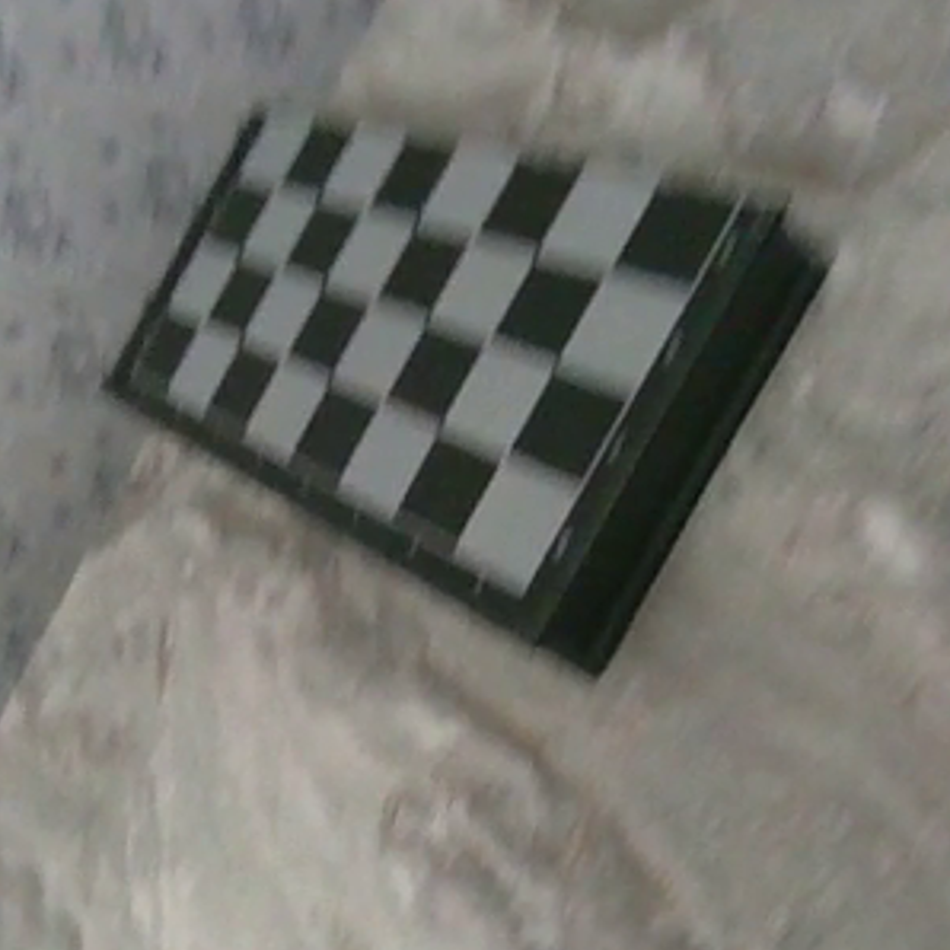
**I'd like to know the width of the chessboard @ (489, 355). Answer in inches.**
6.9

